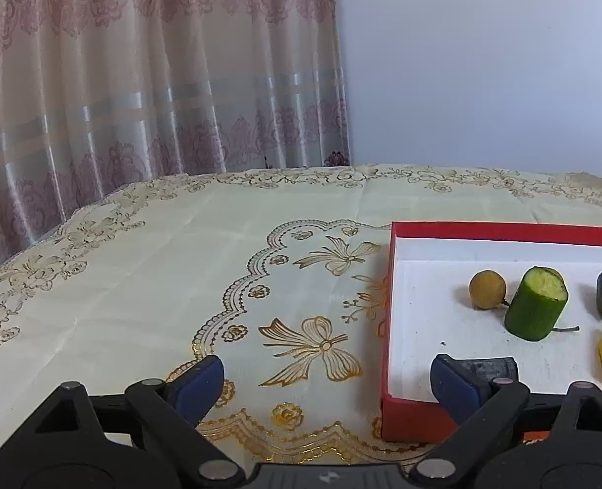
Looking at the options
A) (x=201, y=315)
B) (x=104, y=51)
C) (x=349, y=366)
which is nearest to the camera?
(x=349, y=366)

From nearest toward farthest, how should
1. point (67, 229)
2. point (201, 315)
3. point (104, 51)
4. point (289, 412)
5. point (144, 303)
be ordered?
1. point (289, 412)
2. point (201, 315)
3. point (144, 303)
4. point (67, 229)
5. point (104, 51)

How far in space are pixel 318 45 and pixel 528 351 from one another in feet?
4.039

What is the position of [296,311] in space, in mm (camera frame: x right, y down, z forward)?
(-3, 47, 262)

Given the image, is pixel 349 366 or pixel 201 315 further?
pixel 201 315

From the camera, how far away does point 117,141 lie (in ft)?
2.504

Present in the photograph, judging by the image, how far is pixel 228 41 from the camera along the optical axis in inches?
34.02

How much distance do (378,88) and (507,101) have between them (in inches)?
17.10

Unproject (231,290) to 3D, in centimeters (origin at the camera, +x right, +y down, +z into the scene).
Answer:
(-5.7, 3.7, 29.7)

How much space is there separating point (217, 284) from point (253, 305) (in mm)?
49

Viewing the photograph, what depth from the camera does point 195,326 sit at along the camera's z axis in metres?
0.258

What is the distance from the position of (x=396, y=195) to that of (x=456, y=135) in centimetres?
81.0

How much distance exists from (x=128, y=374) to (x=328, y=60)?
123.4cm

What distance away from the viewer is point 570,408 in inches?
2.57

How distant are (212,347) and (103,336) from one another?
0.098m

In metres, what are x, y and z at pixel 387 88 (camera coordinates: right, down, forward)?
(0.282, -0.531, 1.157)

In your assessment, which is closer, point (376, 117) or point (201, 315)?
point (201, 315)

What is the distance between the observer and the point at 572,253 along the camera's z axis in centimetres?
26.3

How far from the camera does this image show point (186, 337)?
24.7 cm

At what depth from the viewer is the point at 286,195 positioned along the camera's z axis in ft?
1.593

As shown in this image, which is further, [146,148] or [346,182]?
[146,148]

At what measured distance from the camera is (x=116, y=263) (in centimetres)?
36.7

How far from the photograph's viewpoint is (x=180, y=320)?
265 mm
